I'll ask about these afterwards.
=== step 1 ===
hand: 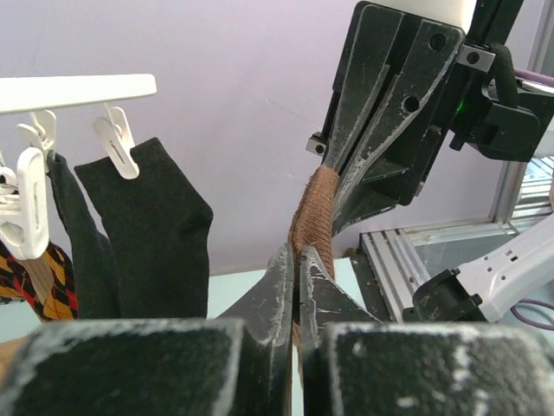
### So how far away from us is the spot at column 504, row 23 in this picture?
Maybe 9.6 in.

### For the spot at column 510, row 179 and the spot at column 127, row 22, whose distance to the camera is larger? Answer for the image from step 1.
It would be the spot at column 510, row 179.

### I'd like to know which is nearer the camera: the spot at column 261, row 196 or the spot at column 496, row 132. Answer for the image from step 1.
The spot at column 496, row 132 is nearer the lens.

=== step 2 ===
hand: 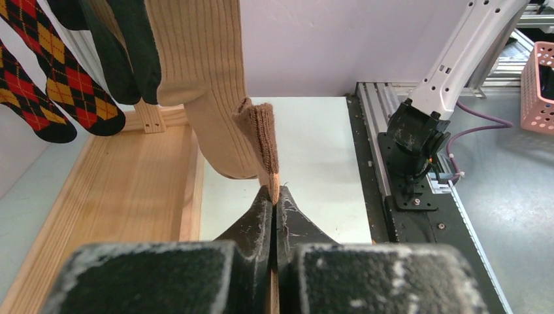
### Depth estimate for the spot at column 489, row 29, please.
14.4 in.

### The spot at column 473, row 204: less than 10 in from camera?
nope

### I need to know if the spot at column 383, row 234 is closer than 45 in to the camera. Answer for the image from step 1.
yep

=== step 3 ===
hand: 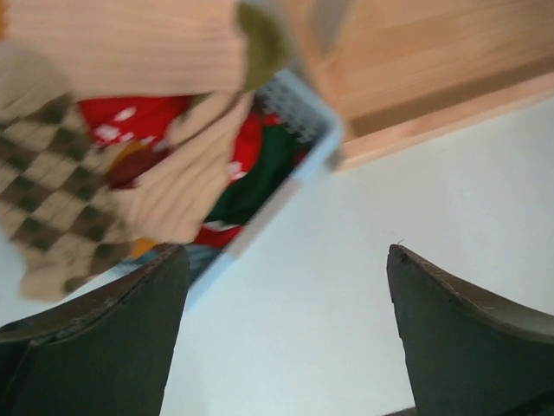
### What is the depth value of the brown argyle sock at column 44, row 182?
Close to 10.4 in.

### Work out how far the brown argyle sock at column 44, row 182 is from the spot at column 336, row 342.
It's about 11.1 in.

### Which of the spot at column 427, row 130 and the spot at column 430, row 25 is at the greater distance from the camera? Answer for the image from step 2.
The spot at column 430, row 25 lies farther out.

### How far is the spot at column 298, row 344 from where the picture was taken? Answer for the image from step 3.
Depth: 14.0 in.

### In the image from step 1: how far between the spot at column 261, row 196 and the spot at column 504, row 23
I'd say 20.2 in.

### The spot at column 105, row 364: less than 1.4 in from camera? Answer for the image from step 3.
nope

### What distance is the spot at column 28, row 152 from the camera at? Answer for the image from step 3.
Its depth is about 10.3 in.

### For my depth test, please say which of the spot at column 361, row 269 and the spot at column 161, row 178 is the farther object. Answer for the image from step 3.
I think the spot at column 361, row 269.

